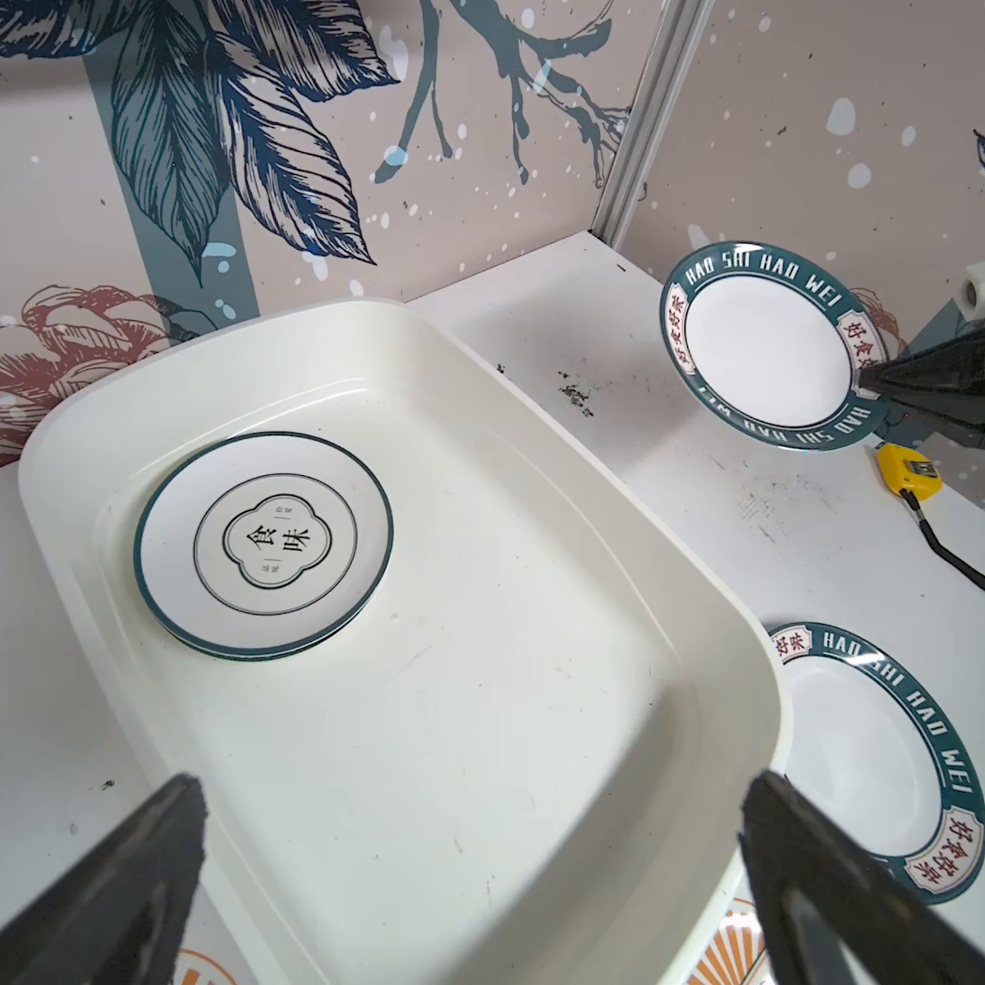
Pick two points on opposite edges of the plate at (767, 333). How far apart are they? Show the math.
Real span ≈ 18.1 cm
Edge pixels: (676, 266), (876, 427)
Apparent span = √((876 - 676)² + (427 - 266)²) = 257 px
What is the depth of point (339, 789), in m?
0.338
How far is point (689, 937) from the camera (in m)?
0.252
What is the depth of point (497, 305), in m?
0.678
